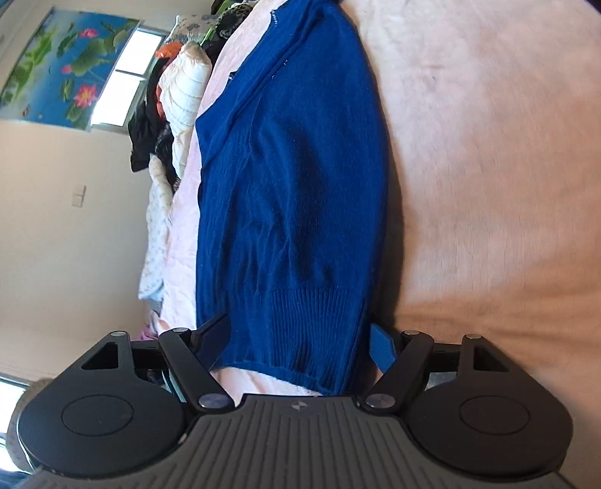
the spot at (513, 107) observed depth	9.5 centimeters
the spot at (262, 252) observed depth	24.9 centimeters
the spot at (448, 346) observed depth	8.2 centimeters
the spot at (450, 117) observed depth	12.7 centimeters
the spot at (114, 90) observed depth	175.4 centimeters
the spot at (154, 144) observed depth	111.0 centimeters
